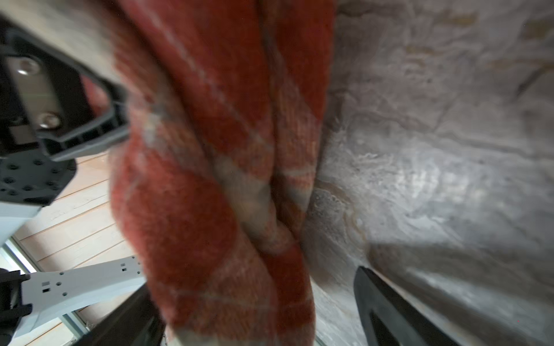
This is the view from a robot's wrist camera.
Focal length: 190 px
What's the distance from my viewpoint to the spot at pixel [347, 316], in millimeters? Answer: 140 mm
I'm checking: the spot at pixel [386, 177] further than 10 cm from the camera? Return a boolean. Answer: false
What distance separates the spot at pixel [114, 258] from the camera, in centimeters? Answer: 62.2 cm
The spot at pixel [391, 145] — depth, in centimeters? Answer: 7.0 cm
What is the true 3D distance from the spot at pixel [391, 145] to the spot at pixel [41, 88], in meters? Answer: 0.147 m
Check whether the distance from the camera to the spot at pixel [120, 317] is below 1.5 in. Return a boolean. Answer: false
